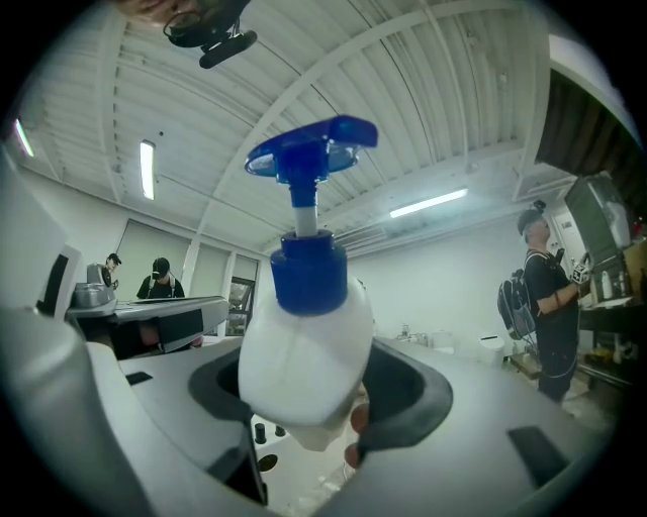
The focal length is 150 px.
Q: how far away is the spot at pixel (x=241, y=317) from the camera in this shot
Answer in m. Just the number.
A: 3.61
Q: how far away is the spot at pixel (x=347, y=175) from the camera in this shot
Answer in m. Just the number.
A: 1.94
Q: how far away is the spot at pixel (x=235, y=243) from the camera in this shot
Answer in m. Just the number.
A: 3.52
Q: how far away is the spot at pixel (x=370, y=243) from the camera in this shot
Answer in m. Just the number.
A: 3.28
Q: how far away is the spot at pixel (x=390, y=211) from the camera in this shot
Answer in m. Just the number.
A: 2.10
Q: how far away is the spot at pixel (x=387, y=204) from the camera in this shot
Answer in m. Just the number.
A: 2.44
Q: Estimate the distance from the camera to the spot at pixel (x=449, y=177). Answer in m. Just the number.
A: 1.69
